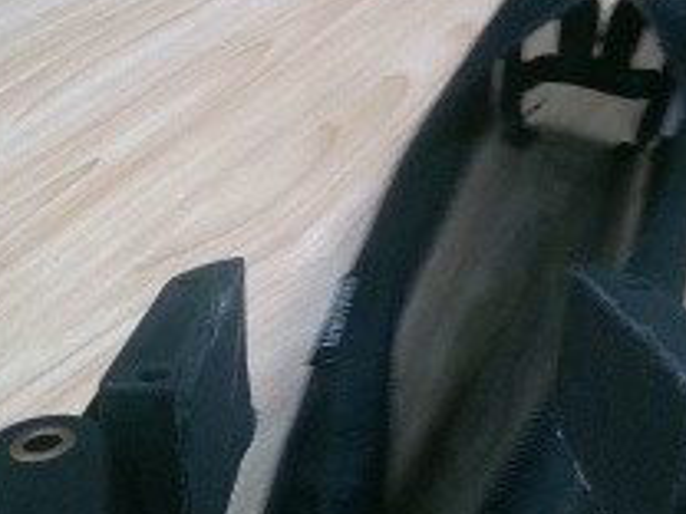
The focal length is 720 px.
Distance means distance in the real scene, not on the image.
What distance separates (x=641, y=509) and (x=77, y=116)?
11.08 inches

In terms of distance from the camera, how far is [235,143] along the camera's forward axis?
28.9 cm

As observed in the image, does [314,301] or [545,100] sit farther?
[545,100]

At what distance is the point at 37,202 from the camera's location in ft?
0.895

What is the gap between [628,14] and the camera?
23.1 centimetres

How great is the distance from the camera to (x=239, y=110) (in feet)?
0.989

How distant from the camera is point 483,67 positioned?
0.209m

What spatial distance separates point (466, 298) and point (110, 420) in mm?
174

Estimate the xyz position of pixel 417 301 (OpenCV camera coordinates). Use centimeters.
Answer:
(2.4, 1.5, 23.6)

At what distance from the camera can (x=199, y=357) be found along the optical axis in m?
0.081

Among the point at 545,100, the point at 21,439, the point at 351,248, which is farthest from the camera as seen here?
the point at 545,100

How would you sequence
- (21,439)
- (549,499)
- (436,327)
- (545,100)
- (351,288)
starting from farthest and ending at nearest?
(545,100), (436,327), (351,288), (549,499), (21,439)

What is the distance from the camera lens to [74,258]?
0.835 feet

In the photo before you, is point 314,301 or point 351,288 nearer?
point 351,288

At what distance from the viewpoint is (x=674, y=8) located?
21.7 cm

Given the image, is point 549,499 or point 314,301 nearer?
point 549,499

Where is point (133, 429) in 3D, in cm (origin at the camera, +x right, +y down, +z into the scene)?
(-2.2, 1.8, 7.3)

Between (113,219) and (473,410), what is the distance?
0.485ft

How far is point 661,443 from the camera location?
0.077 meters

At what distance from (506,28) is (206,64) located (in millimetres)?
151

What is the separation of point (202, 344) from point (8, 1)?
0.348 metres

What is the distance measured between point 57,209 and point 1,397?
0.080 metres

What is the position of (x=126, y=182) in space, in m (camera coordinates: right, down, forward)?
(-0.083, -0.028, 0.277)
